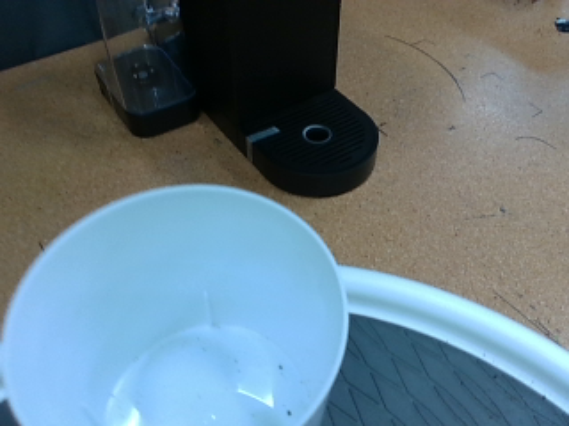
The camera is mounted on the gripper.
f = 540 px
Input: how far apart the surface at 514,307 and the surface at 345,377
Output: Best guess: 10.8 in.
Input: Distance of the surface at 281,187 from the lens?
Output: Roughly 19.8 in.
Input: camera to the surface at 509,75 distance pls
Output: It's roughly 25.3 in from the lens.
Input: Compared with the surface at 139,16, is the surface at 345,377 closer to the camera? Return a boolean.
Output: True
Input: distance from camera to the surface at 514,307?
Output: About 16.6 in from the camera.
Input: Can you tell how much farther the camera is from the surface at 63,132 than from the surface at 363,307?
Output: That's about 13.9 in.
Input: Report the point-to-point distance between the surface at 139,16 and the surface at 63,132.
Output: Best guess: 6.9 in.
